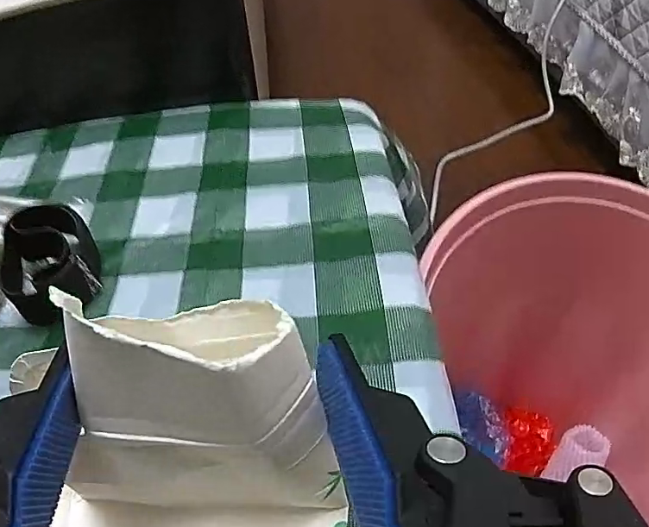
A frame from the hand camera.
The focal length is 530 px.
Who is nearer to the camera, the point at column 93, row 2 or the point at column 588, row 260?
Answer: point at column 93, row 2
How much distance separates the camera from the white paper bag at column 195, row 511 (centimeters)? Just the number.
Answer: 12.5
Which is the more faraway one, the point at column 309, row 259 or the point at column 16, row 189?
Answer: point at column 16, row 189
